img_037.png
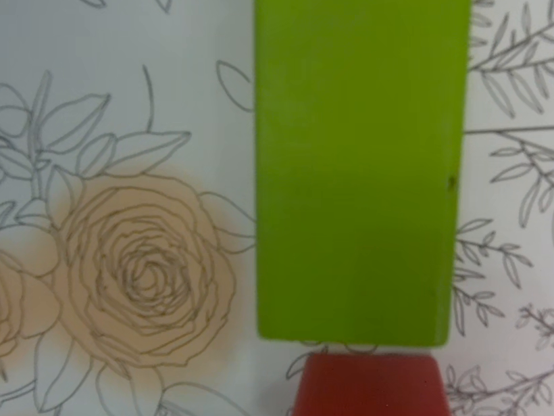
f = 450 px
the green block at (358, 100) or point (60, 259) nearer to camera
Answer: the green block at (358, 100)
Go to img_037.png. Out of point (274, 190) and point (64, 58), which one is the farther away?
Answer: point (64, 58)
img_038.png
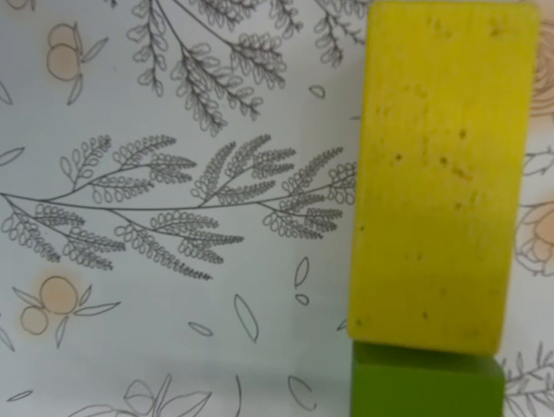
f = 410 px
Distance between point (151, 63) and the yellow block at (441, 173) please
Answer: 0.080 metres
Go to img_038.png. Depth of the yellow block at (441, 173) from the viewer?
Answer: 0.073 metres
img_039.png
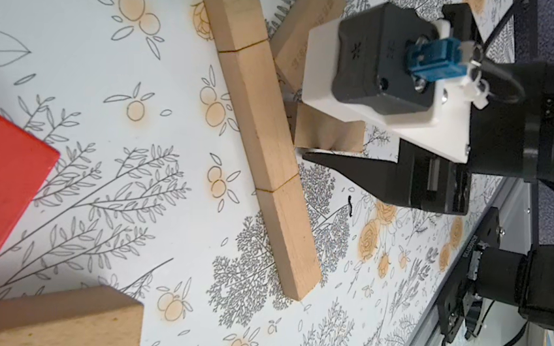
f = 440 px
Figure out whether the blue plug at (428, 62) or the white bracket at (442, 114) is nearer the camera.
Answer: the blue plug
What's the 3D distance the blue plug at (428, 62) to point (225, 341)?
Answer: 0.185 metres
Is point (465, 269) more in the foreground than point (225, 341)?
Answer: no
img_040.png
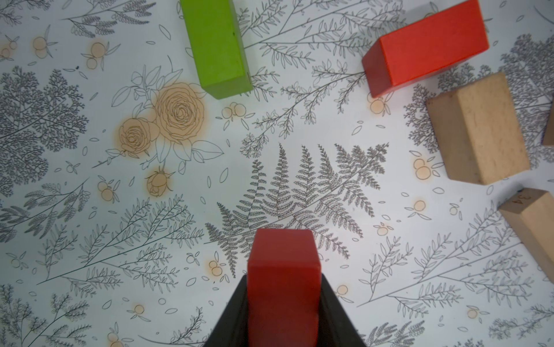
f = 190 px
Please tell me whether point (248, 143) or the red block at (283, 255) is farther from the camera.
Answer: point (248, 143)
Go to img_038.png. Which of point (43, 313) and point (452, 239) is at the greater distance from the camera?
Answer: point (43, 313)
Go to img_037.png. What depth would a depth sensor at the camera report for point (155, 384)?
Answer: 0.110 metres
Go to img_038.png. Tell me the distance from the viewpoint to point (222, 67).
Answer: 0.110 metres
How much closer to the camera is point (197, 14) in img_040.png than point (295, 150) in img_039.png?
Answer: 0.152 metres
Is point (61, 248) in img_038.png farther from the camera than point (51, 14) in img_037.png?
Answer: yes
